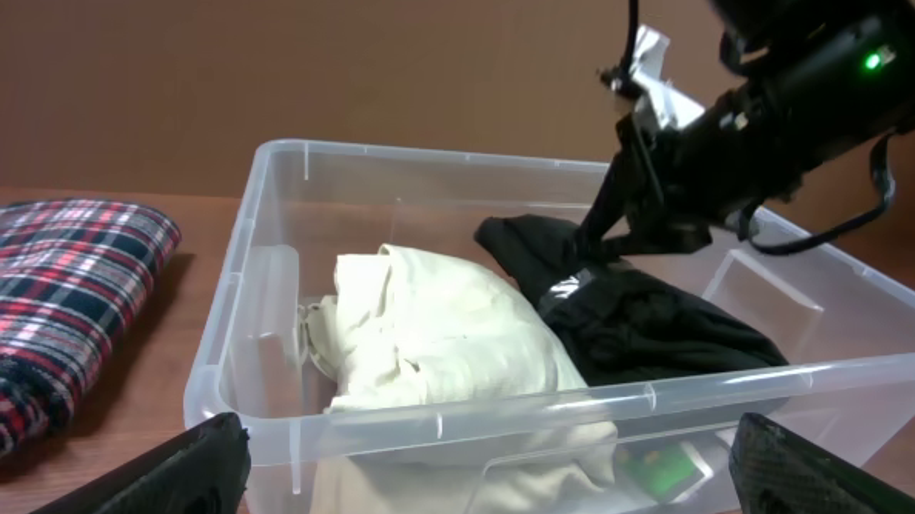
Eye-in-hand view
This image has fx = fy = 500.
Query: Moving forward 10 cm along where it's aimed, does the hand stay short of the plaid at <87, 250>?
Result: Yes
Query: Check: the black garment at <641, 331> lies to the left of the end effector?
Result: No
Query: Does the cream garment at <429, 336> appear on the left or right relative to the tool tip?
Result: left
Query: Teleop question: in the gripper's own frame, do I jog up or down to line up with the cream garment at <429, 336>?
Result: down
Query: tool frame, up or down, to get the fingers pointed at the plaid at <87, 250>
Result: down
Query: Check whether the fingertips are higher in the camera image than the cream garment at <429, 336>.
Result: No
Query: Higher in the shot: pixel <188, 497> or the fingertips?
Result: The fingertips
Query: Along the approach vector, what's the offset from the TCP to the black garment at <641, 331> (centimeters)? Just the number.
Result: 17.7
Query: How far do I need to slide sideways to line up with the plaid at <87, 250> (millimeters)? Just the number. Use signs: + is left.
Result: +282
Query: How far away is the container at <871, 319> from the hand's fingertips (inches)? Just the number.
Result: 13.3
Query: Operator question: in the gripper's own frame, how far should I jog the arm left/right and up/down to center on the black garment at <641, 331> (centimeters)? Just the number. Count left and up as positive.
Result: [-8.7, -9.6]
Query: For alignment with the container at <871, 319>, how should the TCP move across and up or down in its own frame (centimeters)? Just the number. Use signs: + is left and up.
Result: [-24.7, -10.5]
